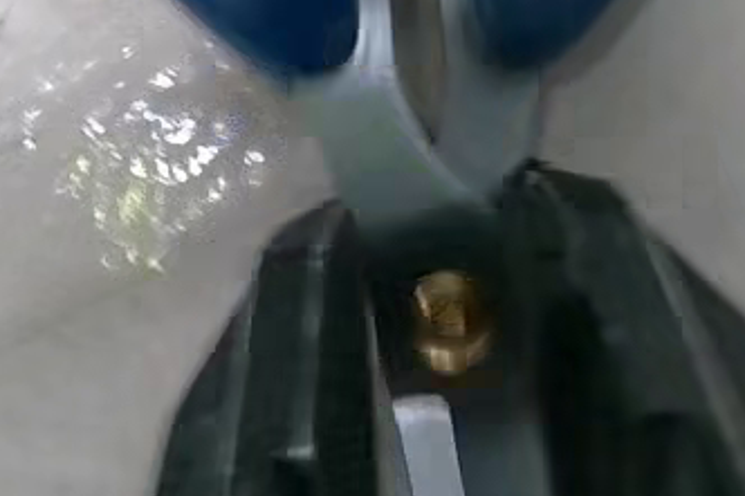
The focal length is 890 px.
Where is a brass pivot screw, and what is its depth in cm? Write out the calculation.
Location: (452, 313)
Opposite edges: (451, 271), (456, 374)
Apparent span = √((456 − 451)² + (374 − 271)²) = 103 px
True span ≈ 1.1 cm
Distance = focal length × true span ÷ apparent span = 890 × 1.1 ÷ 103 = 9.5 cm
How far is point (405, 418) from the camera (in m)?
0.093
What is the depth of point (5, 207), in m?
0.110
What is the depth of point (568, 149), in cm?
10.5
